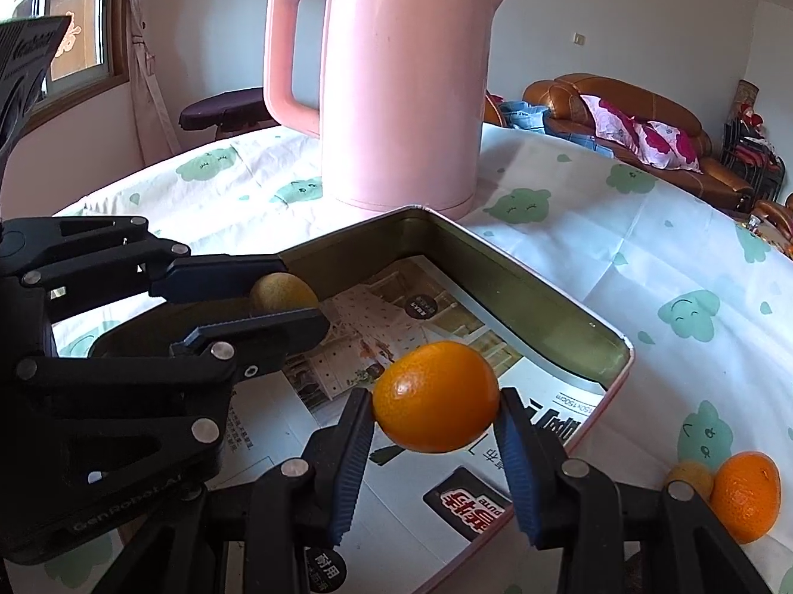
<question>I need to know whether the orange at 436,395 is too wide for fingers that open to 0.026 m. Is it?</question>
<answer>yes</answer>
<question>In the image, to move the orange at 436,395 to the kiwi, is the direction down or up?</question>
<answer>up</answer>
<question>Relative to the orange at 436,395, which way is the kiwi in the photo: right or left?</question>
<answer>left</answer>
